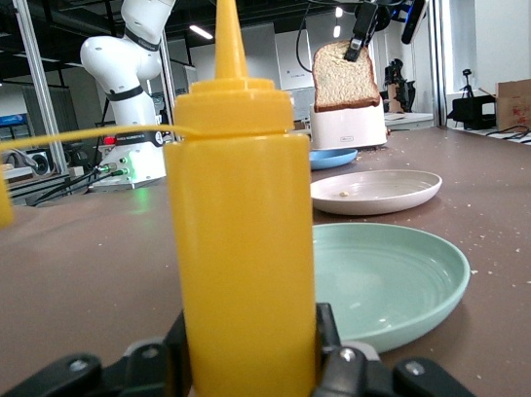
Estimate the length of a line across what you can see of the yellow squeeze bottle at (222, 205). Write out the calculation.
Real span: about 4.0 cm
Opposite edges: (171, 207), (310, 202)
Span in pixels = sqrt((310 - 171)^2 + (207 - 202)^2) = 139 px
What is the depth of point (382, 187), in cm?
58.9
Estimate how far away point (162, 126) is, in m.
0.103
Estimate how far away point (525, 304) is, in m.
0.245
